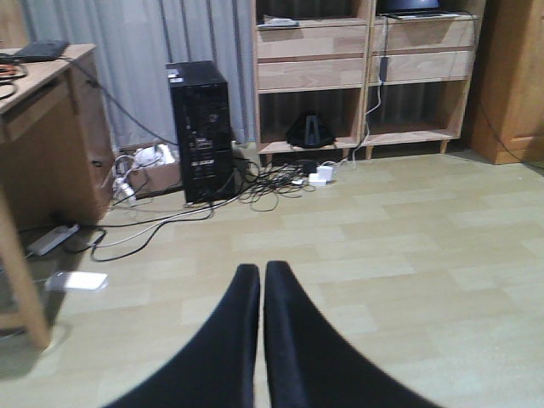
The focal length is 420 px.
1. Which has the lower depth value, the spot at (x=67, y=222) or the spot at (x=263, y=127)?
The spot at (x=67, y=222)
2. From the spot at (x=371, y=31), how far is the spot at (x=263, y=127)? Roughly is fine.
3 feet
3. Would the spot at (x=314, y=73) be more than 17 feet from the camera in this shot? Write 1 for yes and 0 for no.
0
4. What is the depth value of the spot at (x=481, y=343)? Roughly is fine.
4 feet
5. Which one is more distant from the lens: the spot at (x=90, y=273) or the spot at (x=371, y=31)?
The spot at (x=371, y=31)
